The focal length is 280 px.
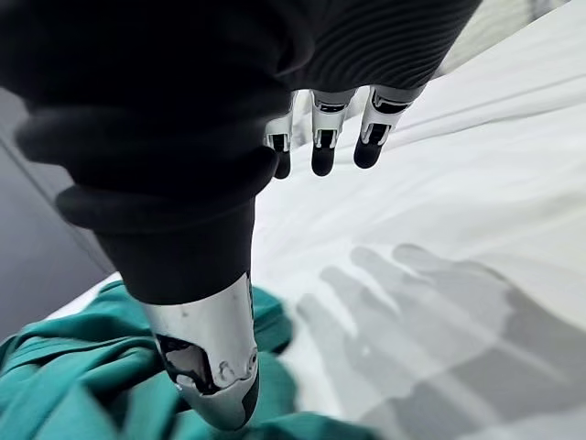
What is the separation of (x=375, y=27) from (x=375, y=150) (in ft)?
0.372

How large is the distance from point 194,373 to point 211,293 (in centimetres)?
2.4

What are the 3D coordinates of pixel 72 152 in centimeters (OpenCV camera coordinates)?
(-3.7, -1.3, 4.7)

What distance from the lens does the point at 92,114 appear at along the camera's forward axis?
1.73 inches

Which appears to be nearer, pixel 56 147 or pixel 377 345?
pixel 56 147

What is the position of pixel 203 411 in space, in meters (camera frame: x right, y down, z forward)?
(-0.024, 0.053, 0.080)

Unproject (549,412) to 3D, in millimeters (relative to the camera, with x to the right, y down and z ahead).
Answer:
(68, 47, 69)

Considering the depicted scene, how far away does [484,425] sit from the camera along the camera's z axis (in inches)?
2.93

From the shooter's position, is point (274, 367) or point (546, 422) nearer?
point (546, 422)

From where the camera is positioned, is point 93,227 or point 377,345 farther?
point 377,345

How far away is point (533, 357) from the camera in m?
0.081

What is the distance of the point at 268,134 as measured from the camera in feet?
0.480

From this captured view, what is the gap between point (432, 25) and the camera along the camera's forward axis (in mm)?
60

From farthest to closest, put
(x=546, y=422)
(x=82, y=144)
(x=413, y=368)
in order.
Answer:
(x=413, y=368) → (x=546, y=422) → (x=82, y=144)

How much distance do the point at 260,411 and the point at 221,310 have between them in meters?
0.063

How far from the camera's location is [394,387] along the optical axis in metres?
0.095

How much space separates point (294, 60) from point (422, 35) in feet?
0.105

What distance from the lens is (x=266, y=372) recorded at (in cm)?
12.2

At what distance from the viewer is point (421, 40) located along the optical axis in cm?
6.4

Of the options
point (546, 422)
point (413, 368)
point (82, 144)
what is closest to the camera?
point (82, 144)

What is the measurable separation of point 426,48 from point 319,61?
1.07 inches

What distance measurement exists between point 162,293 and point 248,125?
41 mm

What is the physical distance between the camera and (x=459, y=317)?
10.3 centimetres
